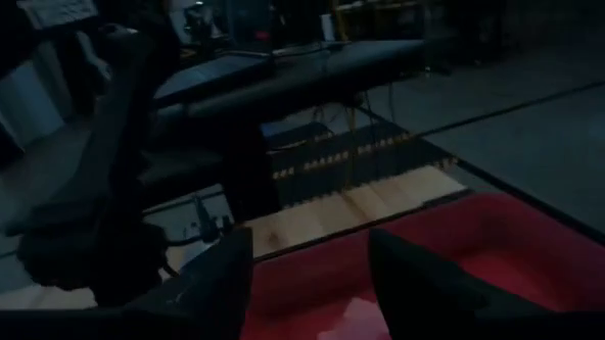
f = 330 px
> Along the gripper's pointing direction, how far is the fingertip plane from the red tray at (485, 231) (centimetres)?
Roughly 17.8 cm.
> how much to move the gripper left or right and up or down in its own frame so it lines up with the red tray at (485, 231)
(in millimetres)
Shift 181 mm to the right and 94 mm down.
